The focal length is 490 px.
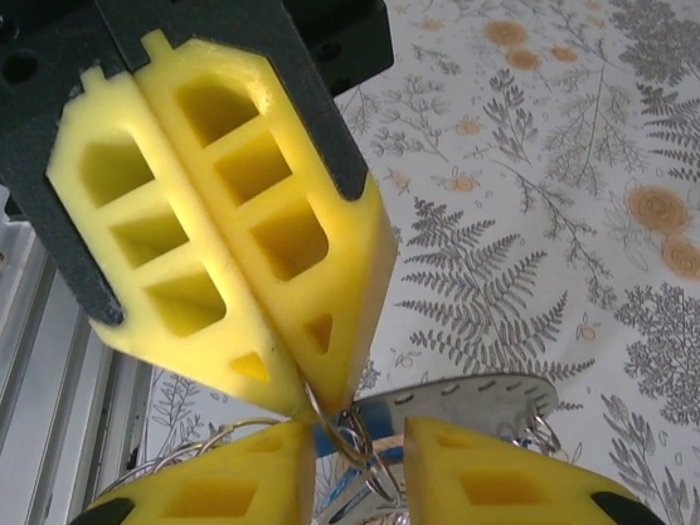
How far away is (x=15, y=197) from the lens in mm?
79

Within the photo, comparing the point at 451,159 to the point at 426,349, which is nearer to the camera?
the point at 426,349

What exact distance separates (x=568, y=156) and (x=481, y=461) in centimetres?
33.1

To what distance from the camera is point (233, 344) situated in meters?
0.079

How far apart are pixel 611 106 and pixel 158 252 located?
40.3cm

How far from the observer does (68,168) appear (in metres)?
0.078

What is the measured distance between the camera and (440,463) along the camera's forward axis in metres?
0.071

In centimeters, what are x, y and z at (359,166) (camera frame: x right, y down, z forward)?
(0.1, -1.5, 7.7)

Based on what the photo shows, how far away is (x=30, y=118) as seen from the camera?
0.259ft

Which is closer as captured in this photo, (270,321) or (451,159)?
(270,321)

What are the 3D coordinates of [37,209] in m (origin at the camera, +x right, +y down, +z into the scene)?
(-0.050, -0.009, 0.079)

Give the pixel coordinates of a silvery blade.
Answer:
(476, 397)

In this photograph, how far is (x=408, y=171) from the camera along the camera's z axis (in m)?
0.343

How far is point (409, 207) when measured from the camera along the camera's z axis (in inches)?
12.82

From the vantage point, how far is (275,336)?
0.259 ft

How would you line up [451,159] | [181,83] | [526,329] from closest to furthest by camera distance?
[181,83]
[526,329]
[451,159]

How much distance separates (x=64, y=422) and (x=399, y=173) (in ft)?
0.813

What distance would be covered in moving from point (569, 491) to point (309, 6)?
0.107 m
